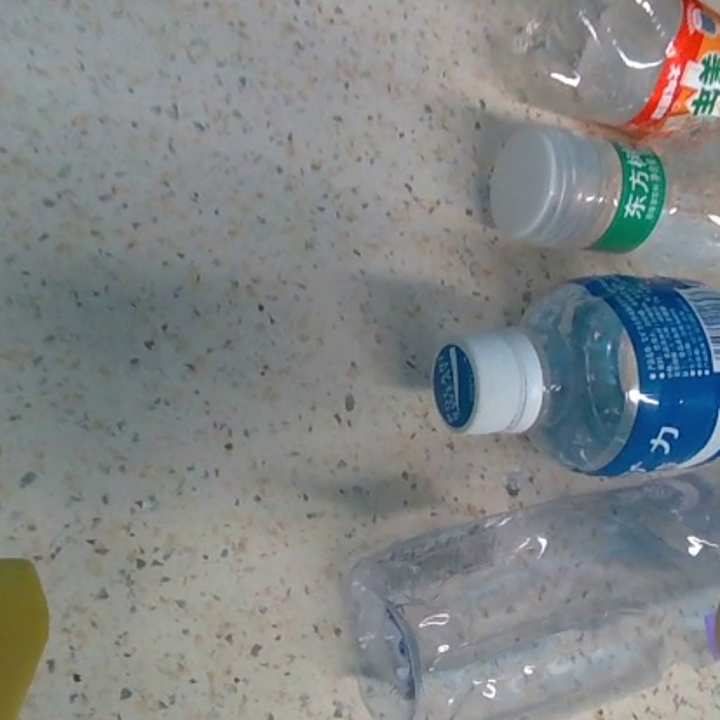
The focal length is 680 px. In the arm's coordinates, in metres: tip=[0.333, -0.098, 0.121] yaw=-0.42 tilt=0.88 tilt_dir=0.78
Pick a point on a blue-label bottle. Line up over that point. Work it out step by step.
Blue-label bottle: at (631, 375)
Where the gripper would land: (223, 590)
Offset right in the picture ≈ 0.096 m
Offset up in the picture ≈ 0.056 m
Picture right, in the arm's axes = (cos(yaw), sin(yaw)) = (cos(-0.42), sin(-0.42)) = (0.913, -0.408)
Picture up, in the arm's axes = (-sin(yaw), cos(yaw)) = (0.408, 0.913)
Move = offset right · picture right + offset up · picture up = 0.096 · (0.913, -0.408) + 0.056 · (0.408, 0.913) = (0.110, 0.012) m
Target = tip + move = (0.333, -0.098) + (0.110, 0.012) = (0.443, -0.086) m
Distance to move = √(0.110² + 0.012²) = 0.111 m
Lined up already (within 0.02 m)? 0.111 ≥ 0.02, so no
